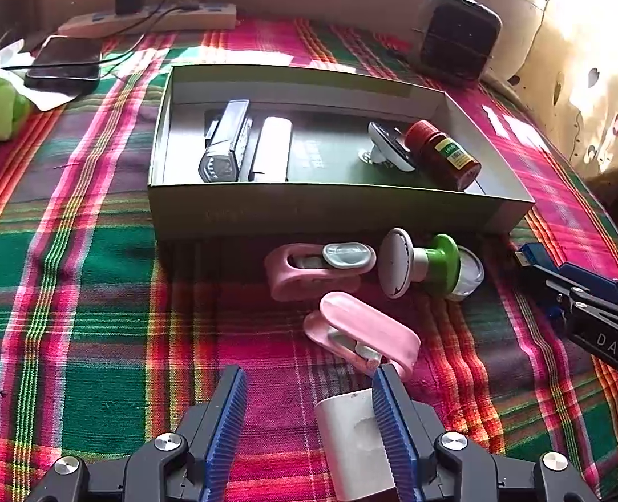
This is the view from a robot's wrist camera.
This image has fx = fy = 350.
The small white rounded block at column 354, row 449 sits 10.7 centimetres from the camera.
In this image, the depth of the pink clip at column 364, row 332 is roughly 13.3 centimetres.
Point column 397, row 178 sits 24.1 centimetres from the camera.
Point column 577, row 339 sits 13.2 centimetres from the camera.
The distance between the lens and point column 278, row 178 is 19.6 centimetres.
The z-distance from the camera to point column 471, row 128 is 26.7 centimetres.
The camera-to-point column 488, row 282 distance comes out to 20.1 centimetres.
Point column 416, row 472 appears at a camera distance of 6.5 centimetres.
